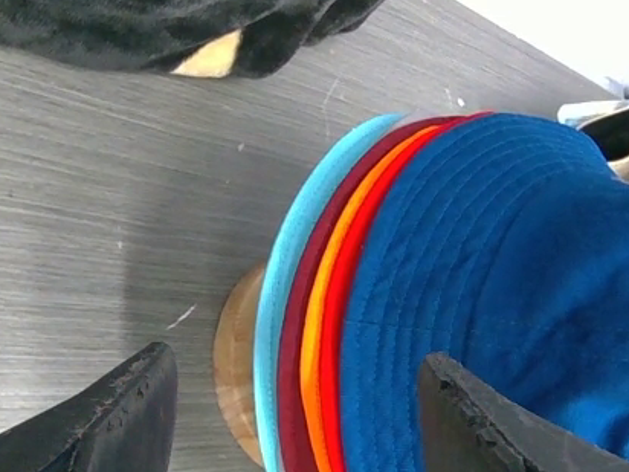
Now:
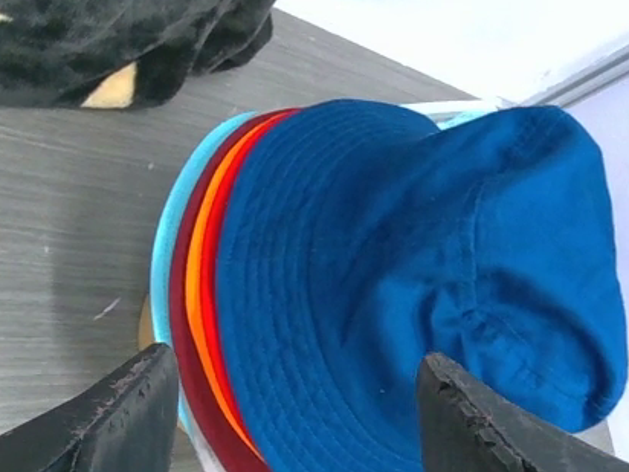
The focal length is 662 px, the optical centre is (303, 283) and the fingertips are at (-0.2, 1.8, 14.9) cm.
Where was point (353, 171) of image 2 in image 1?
[530, 229]
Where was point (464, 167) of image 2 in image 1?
out of view
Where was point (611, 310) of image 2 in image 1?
out of view
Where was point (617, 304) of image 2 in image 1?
out of view
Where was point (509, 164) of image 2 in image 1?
out of view
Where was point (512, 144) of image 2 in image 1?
out of view
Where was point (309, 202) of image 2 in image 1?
[469, 261]
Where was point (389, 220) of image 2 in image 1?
[586, 314]
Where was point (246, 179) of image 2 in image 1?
[389, 217]
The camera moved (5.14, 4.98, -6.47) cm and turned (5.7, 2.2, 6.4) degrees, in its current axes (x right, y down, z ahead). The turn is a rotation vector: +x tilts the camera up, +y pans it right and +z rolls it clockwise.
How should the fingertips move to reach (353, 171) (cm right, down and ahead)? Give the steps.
Match in image 1: (530, 229)
Lens distortion: small
Without the rotation = (530, 229) rotated by (-5.7, -2.2, -6.4) degrees = (497, 272)
Shift in x = 497 - 353 = 144 px
Pixels from centre = 497 - 303 = 194 px
Depth = (focal length * move right - pixels from centre * move ahead) / shift = (662 * 5.14 - 194 * (-6.47)) / 144 = (3402.68 - (-1255.18)) / 144 = 4657.86 / 144 = 32.3 cm
Right of the camera = (x - centre x) * depth / focal length = (353 - 303) * 32.3 / 662 = 2.4 cm
Down from the camera = (y - centre y) * depth / focal length = (171 - 283) * 32.3 / 662 = -5.5 cm
Offset = (right, down, depth) - fingertips = (2.4, -5.5, 32.3) - (-0.2, 1.8, 14.9) = (2.6, -7.3, 17.4) cm
Between the fingers? no
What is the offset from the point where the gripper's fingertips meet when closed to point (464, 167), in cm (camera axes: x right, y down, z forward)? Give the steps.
Match in image 1: out of view, so can't triangulate
Depth by eye ~ 29.5 cm
Right of the camera = (x - centre x) * depth / focal length = (464 - 303) * 29.5 / 662 = 7.2 cm
Down from the camera = (y - centre y) * depth / focal length = (167 - 283) * 29.5 / 662 = -5.2 cm
Offset = (right, down, depth) - fingertips = (7.2, -5.2, 29.5) - (-0.2, 1.8, 14.9) = (7.4, -7.0, 14.6) cm
Between the fingers? no
